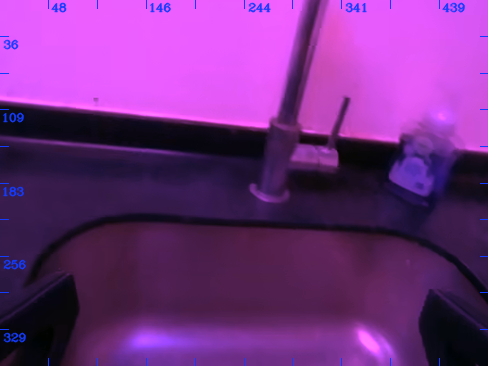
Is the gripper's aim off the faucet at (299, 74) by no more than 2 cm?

no

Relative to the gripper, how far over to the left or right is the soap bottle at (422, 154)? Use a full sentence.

Compared with the fingertips, the soap bottle at (422, 154) sits off to the side by 20.5 cm to the right.

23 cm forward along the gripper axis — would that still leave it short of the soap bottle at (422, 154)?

yes

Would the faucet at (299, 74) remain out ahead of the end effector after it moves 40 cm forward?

no

